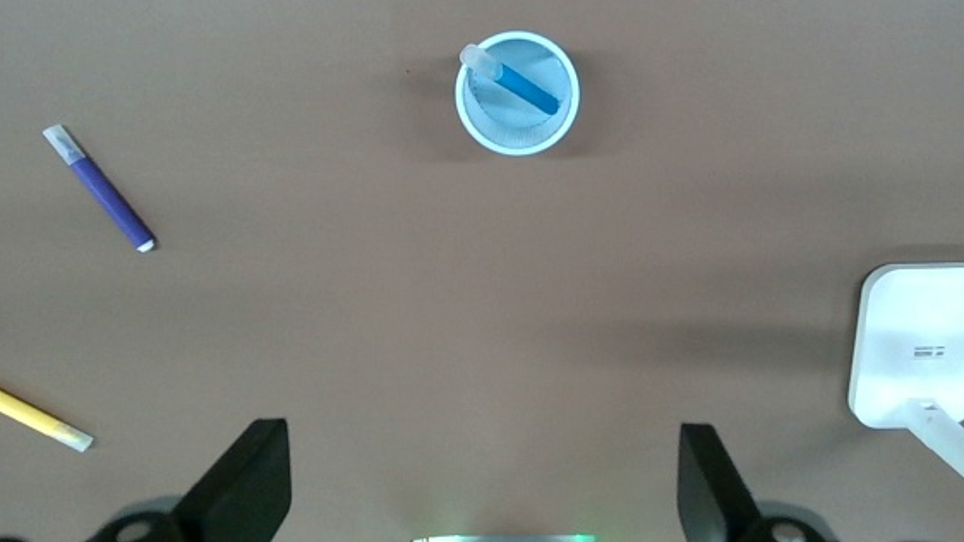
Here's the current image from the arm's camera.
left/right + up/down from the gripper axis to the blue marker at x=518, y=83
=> right: 0.2 centimeters; up: 10.7 centimeters
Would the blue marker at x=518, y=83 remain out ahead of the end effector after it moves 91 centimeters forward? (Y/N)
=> N
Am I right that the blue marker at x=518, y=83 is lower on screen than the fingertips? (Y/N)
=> N
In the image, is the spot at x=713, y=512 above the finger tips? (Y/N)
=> N
